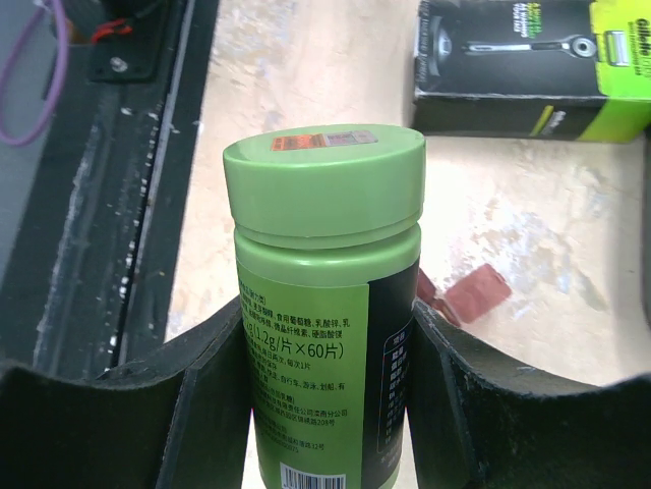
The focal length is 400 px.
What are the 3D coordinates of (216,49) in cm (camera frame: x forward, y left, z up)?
(40.6, 12.0, 20.6)

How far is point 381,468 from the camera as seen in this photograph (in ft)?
0.392

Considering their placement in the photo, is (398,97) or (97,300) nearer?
(97,300)

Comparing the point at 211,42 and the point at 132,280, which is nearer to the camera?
the point at 132,280

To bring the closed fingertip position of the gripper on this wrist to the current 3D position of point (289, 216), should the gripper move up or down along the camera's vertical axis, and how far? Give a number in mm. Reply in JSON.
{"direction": "up", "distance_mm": 25}

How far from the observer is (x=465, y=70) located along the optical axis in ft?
1.002

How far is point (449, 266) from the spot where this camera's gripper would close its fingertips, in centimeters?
18.8

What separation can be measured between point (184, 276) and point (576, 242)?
1.035 feet

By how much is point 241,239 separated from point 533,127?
30.9cm

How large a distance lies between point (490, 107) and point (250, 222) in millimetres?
279

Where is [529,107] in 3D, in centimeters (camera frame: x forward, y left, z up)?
(30.0, -14.8, 10.8)

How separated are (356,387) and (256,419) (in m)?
0.037

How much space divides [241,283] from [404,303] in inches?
1.60

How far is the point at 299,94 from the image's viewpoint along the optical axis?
37.8 cm

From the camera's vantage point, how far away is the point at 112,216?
35.4 cm

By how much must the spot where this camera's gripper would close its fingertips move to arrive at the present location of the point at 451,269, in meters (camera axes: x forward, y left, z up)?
(0.163, -0.093, 0.003)

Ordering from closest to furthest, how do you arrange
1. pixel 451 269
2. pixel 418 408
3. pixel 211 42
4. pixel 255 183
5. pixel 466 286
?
pixel 255 183 → pixel 418 408 → pixel 466 286 → pixel 451 269 → pixel 211 42

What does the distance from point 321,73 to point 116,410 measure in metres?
0.385

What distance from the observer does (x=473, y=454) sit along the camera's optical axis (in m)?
0.073

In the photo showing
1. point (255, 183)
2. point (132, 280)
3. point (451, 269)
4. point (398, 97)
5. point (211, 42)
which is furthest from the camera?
point (211, 42)

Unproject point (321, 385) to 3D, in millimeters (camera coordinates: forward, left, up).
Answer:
(97, 3, -33)

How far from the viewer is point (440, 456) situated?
9.3 cm

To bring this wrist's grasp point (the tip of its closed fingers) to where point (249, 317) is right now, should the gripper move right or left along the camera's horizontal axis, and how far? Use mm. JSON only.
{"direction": "left", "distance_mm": 20}

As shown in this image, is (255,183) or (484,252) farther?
(484,252)

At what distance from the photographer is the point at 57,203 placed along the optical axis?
359 mm

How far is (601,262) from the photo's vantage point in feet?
0.992

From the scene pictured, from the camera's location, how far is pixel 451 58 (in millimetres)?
310
